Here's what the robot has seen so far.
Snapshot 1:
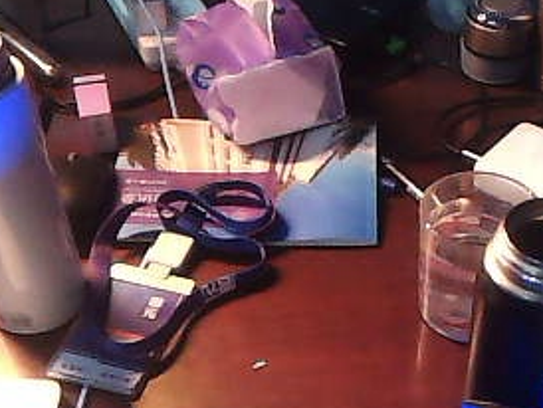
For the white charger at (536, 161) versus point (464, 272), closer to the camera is point (464, 272).
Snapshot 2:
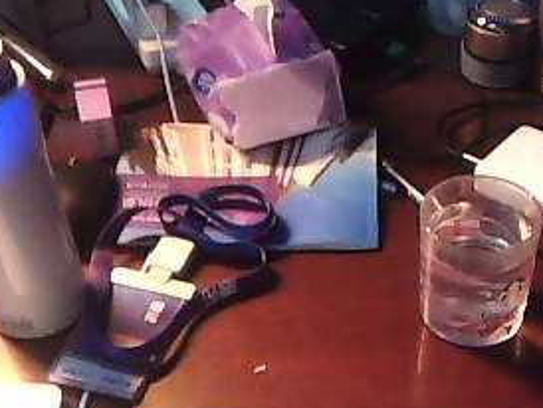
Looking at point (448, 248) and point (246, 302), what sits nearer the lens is point (448, 248).
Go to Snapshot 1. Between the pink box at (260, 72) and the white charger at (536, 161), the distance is 23 cm.
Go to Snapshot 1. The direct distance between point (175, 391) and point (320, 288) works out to 13 cm.
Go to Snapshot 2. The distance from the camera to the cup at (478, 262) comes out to 55 cm.
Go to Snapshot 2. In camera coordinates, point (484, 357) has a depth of 59 cm.
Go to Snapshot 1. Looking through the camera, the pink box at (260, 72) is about 72 cm away.
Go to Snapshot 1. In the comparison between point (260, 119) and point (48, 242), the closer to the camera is point (48, 242).
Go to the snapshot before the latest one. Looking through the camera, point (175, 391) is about 59 cm away.
